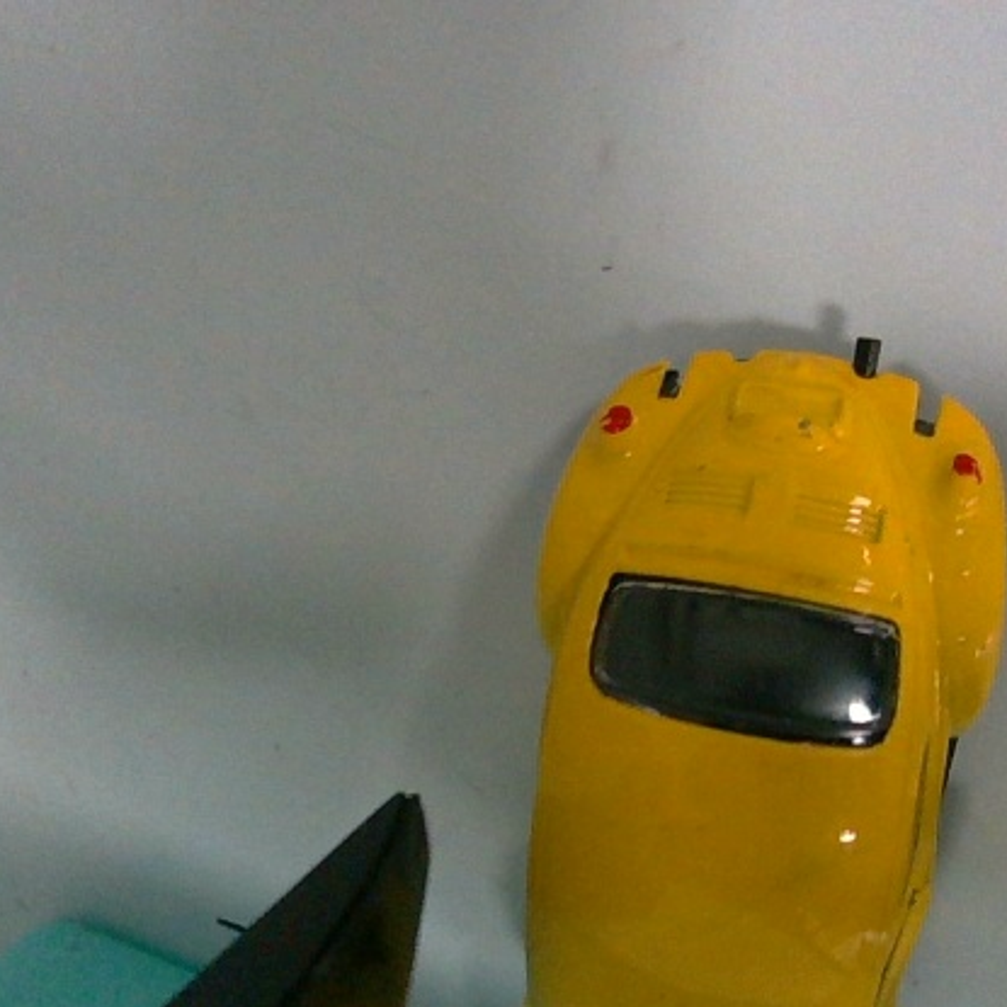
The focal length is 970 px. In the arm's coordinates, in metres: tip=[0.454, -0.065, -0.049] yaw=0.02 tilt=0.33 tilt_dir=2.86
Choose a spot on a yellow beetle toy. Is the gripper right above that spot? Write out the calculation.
Yellow beetle toy: pixel (746, 777)
Going straight down, the gripper lands at: (722, 800)
Offset right in the image: about 0.004 m
Offset up in the image: about 0.015 m
Image right, in the arm's axes = (cos(yaw), sin(yaw)) = (cos(0.02), sin(0.02)) = (1.000, 0.020)
Image up, in the arm's axes = (-sin(yaw), cos(yaw)) = (-0.020, 1.000)
Move = offset right * image right + offset up * image up = 0.004 * (1.000, 0.020) + 0.015 * (-0.020, 1.000) = (0.004, 0.015) m
New position = tip + move = (0.454, -0.065) + (0.004, 0.015) = (0.458, -0.050) m
Length of the move = sqrt(0.004^2 + 0.015^2) = 0.016 m
Lined up (within 0.02 m)? 0.016 < 0.02, so yes
